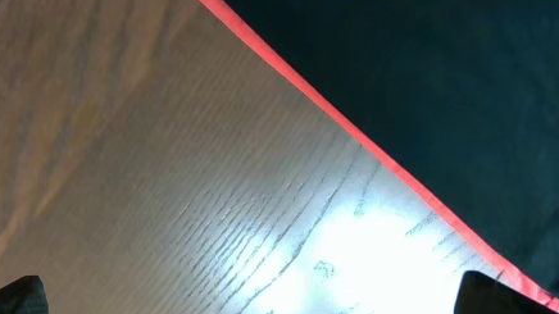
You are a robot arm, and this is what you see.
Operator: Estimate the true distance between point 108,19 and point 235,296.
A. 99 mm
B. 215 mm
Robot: B
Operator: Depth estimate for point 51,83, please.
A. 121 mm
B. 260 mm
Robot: B
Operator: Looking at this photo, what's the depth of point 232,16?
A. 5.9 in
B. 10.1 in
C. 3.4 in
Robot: B
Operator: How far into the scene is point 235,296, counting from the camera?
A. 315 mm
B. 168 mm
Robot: A
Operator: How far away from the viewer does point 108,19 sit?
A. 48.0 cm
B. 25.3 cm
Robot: B
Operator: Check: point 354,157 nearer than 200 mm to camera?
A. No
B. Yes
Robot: A
